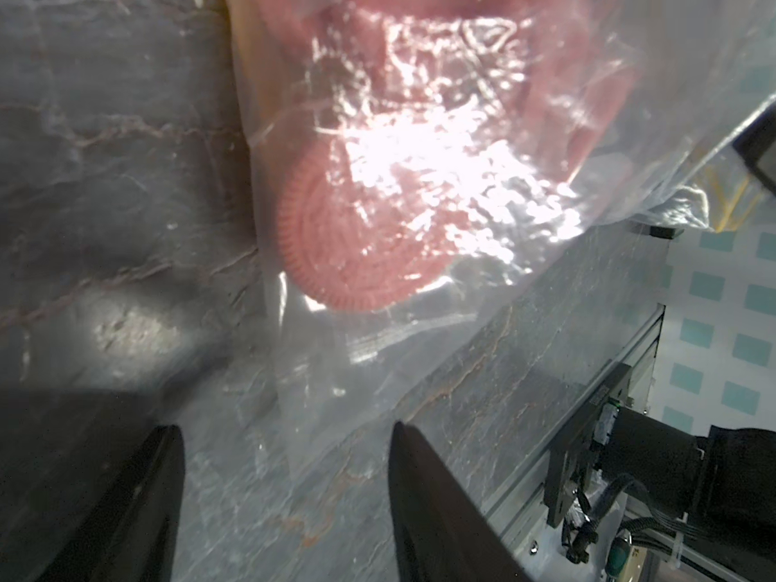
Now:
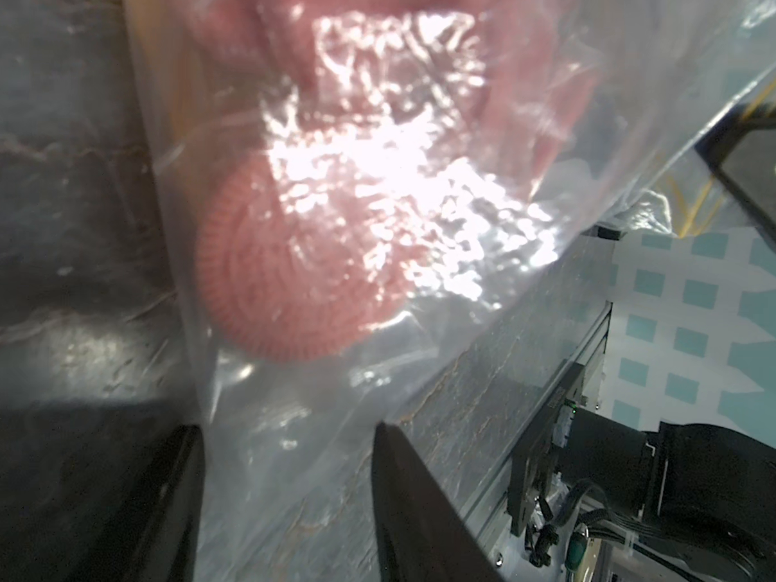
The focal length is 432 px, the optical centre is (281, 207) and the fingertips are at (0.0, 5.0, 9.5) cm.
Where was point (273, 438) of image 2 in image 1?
[326, 383]
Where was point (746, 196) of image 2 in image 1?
out of view
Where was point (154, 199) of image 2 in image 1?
[246, 168]
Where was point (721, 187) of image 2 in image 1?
[758, 184]
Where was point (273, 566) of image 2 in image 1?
[322, 505]
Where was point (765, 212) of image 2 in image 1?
out of view
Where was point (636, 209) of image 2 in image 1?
[672, 203]
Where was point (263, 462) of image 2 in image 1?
[316, 405]
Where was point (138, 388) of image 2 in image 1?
[221, 329]
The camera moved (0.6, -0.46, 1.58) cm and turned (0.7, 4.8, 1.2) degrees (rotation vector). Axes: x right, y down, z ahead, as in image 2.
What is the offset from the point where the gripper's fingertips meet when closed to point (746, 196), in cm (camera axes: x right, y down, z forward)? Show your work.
Match in image 1: out of view, so can't triangulate
Estimated depth ≈ 13.3 cm
Right of the camera = (x − centre x) × depth ÷ focal length = (746 − 281) × 13.3 ÷ 432 = 14.3 cm
Down from the camera = (y − centre y) × depth ÷ focal length = (196 − 207) × 13.3 ÷ 432 = -0.3 cm
Offset = (right, down, depth) − fingertips = (14.3, -0.3, 13.3) − (0.0, 5.0, 9.5) = (14.3, -5.3, 3.8) cm
Would the fingertips close on that exact spot? no
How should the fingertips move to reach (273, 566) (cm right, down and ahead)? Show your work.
Match in image 1: (322, 505)
Lens distortion: small
Corrected for the turn = (322, 505) rotated by (-0.7, -4.8, -1.2) degrees = (292, 511)
Shift in y = 511 − 566 = -55 px
Pixels from centre = 511 − 207 = 304 px
Depth = (focal length × move down − pixels from centre × move ahead) ÷ shift = (432 × (-0.46) − 304 × 1.58) ÷ (-55) = (-198.72 − 480.32) ÷ (-55) = -679.04 ÷ (-55) = 12.3 cm
Right of the camera ≈ -0.2 cm
Down from the camera ≈ 9.6 cm
Offset = (right, down, depth) − fingertips = (-0.2, 9.6, 12.3) − (0.0, 5.0, 9.5) = (-0.2, 4.6, 2.8) cm
Would the fingertips close on that exact spot? no
